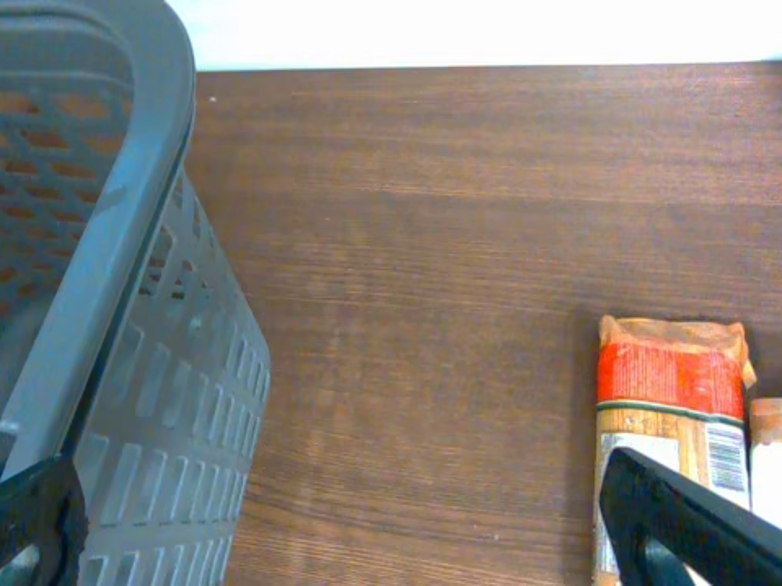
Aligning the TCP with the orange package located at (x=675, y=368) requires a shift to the right.
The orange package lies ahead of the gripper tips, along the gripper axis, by 21.2 cm.
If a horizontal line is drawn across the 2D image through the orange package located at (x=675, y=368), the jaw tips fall below it.
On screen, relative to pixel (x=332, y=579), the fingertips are higher.
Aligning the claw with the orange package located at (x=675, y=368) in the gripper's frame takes 21.2 cm right and 11.9 cm down.
